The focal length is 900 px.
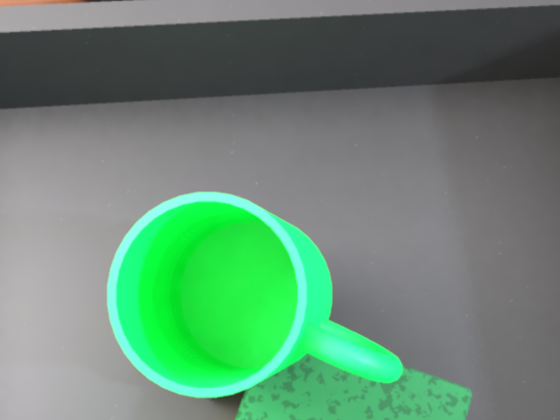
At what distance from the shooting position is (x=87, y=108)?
0.475 meters

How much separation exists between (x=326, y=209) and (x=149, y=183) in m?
0.092

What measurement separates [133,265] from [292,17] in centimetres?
15.6

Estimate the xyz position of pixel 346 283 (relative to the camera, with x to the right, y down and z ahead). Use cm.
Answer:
(3.3, 3.7, 44.9)

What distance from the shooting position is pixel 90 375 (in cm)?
42.4

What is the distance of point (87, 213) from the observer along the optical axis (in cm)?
45.4

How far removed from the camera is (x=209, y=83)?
469mm

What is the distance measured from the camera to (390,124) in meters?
0.484

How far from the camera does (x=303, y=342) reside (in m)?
0.312

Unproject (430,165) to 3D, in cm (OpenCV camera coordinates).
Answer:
(8.0, -2.4, 47.6)

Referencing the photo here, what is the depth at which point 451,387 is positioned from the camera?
15.75 inches

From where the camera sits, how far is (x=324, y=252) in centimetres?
45.4

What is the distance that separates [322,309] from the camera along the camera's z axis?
358 mm

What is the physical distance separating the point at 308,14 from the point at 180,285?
0.139 meters

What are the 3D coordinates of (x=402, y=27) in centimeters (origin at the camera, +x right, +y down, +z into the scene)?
(6.0, -8.9, 43.6)
